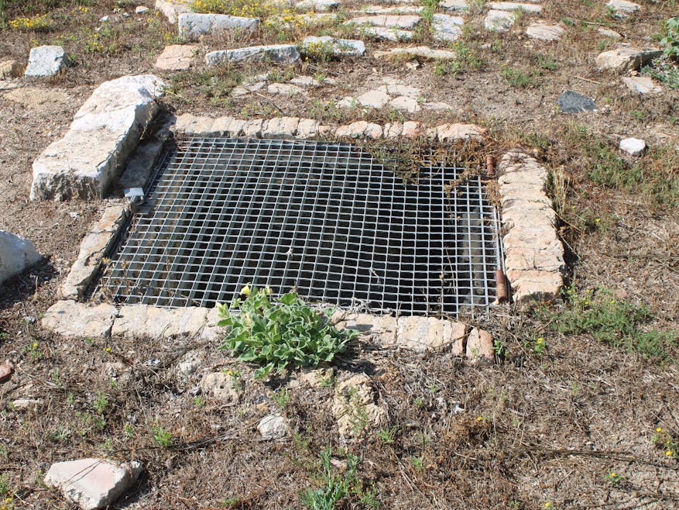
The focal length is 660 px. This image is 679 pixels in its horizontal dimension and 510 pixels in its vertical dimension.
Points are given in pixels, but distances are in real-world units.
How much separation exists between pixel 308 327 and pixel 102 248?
4.99 feet

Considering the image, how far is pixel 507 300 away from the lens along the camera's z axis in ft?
11.4

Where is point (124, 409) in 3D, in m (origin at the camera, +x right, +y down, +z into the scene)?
(-0.97, 0.70, 2.96)

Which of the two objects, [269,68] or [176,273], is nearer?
[176,273]

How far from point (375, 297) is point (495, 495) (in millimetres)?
1440

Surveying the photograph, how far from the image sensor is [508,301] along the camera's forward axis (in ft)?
11.4

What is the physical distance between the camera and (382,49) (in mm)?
5915

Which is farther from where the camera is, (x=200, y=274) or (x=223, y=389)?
(x=200, y=274)

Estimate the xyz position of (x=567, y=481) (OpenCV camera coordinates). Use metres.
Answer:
(0.90, 0.90, 2.62)

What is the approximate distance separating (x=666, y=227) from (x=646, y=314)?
801 millimetres

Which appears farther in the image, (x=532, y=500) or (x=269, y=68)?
(x=269, y=68)

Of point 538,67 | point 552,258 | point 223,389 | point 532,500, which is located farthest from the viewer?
point 538,67

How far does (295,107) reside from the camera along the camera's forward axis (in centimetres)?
510

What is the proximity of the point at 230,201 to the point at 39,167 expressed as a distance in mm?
1235

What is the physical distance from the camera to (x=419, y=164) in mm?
4502

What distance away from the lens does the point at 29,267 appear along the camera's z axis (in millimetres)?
3733

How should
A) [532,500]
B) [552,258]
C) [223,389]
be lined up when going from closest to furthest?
[532,500] → [223,389] → [552,258]

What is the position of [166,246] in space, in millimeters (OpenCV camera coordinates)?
(-1047, -49, 3998)

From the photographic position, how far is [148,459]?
2743 mm

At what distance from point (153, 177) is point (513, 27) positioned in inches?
144

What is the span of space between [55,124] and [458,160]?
3065 mm

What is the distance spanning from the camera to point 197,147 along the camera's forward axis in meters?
4.80

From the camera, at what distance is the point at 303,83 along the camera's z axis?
542 centimetres
